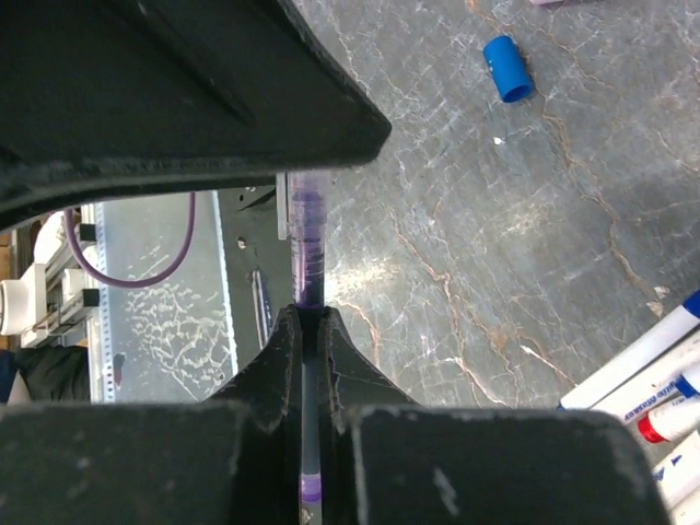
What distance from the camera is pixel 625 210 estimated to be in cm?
21.5

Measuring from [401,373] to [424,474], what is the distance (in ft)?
0.900

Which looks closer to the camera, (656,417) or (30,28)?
(30,28)

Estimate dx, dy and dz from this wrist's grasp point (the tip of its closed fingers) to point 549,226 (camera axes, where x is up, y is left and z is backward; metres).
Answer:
(0.035, -0.109, -0.089)

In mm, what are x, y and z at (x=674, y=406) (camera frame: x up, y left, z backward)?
(-56, -127, -193)

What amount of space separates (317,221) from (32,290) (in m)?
0.975

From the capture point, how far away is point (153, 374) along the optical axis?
56.5 centimetres

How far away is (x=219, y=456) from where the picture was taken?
1.26 inches

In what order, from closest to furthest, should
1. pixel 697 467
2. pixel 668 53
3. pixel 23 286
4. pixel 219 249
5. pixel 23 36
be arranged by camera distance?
1. pixel 23 36
2. pixel 697 467
3. pixel 668 53
4. pixel 219 249
5. pixel 23 286

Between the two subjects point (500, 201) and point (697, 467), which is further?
point (500, 201)

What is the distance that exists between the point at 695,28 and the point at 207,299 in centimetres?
41.6

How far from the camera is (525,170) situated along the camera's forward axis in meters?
0.247

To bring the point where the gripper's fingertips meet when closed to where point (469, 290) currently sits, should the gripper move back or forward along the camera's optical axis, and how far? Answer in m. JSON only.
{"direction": "forward", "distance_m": 0.119}

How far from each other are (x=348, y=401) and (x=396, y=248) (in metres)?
0.232

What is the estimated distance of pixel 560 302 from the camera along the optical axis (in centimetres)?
23.3

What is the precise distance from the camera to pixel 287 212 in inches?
5.35

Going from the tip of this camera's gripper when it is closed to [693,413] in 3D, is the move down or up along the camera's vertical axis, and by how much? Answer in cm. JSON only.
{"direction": "down", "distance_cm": 4.0}

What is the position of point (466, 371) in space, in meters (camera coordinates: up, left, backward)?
(-0.061, -0.064, -0.268)

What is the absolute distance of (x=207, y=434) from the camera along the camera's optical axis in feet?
0.107

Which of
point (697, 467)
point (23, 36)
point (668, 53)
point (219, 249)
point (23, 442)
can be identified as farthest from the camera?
point (219, 249)

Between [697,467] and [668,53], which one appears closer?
[697,467]

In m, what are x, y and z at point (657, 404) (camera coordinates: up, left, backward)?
(-0.058, -0.125, -0.200)

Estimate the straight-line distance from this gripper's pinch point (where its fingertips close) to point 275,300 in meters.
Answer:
0.249

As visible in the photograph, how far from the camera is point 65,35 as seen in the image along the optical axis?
0.076 meters

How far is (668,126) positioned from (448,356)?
5.97 inches

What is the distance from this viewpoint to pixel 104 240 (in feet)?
2.344

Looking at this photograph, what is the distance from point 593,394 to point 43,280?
0.984 meters
